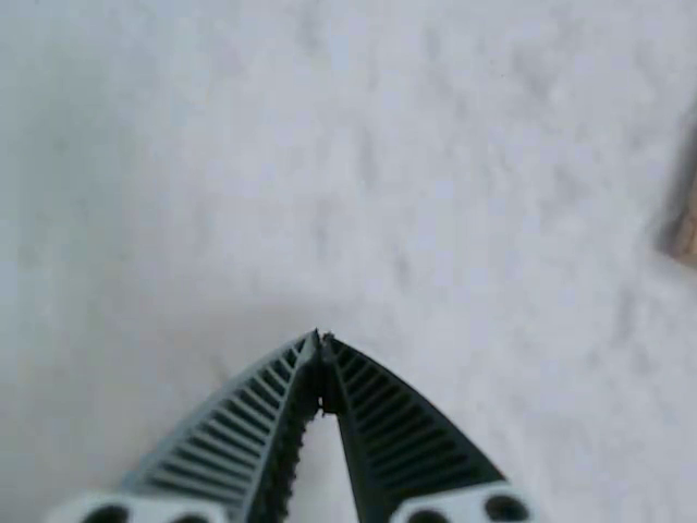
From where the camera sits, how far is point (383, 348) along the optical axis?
0.526 ft

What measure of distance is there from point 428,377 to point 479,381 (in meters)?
0.016

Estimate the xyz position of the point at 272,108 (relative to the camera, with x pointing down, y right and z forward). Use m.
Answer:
(-0.054, -0.026, 0.171)

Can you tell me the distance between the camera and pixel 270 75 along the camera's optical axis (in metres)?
0.172

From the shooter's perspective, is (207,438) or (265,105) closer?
(207,438)

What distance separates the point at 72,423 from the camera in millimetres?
160

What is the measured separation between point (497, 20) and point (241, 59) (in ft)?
0.289

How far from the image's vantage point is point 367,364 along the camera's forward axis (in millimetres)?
113

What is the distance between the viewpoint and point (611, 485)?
5.88 inches

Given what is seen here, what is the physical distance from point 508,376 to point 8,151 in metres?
0.184

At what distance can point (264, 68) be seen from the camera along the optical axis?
0.173m

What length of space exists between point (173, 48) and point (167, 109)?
22mm

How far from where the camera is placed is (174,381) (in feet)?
0.524

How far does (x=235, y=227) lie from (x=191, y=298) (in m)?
0.028

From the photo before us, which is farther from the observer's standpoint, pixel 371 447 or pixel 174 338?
pixel 174 338

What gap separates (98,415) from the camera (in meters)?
0.160

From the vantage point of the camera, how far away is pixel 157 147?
170 mm

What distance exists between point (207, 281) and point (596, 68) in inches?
5.73

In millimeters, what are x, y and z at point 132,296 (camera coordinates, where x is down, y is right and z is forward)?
(11, -72, 164)

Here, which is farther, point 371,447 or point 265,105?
point 265,105

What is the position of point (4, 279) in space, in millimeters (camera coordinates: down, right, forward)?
(5, -113, 162)
